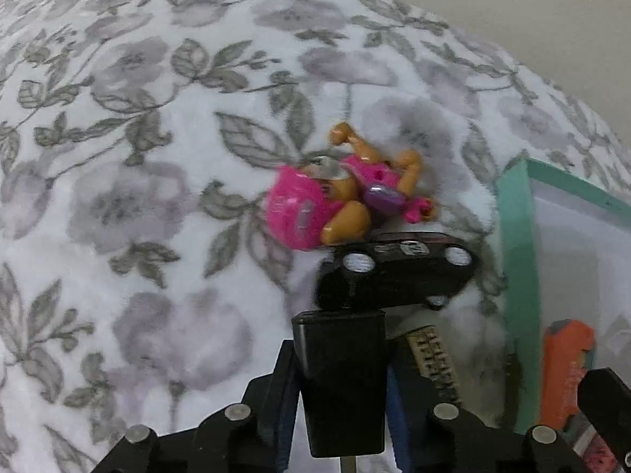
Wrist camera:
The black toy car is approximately 32 millimeters in width.
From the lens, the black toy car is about 128 millimeters away.
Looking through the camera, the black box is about 103 millimeters away.
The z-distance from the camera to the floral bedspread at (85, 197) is 138 millimeters.
